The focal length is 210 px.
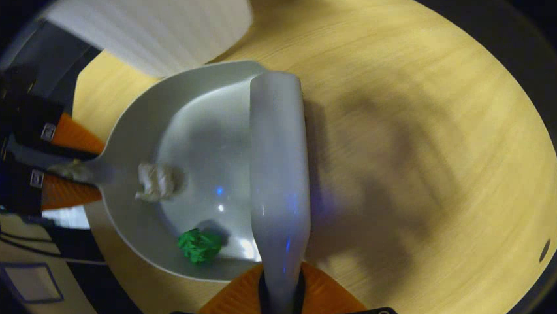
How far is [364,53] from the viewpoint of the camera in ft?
0.633

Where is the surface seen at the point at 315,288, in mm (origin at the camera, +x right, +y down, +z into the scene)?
(20, 78, 89)

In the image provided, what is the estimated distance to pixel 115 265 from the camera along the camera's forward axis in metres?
0.184

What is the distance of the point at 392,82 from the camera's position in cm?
18.0

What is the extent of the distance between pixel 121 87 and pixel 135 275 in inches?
12.50

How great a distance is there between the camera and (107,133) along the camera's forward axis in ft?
0.759

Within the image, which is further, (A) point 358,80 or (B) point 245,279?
(A) point 358,80

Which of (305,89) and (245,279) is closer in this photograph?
(245,279)

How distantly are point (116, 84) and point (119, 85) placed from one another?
1.3 centimetres

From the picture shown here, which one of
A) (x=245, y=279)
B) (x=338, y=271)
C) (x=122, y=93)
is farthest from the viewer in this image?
(x=122, y=93)

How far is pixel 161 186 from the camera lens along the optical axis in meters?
0.183

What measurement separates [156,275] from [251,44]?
328 mm

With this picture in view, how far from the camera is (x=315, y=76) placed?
193mm

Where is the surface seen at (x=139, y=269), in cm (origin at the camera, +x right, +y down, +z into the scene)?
(-17.1, 15.2, 17.8)

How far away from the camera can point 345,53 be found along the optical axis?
0.642 feet

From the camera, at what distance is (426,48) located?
18.8 cm

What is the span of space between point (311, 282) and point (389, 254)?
98 mm

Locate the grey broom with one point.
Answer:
(278, 155)
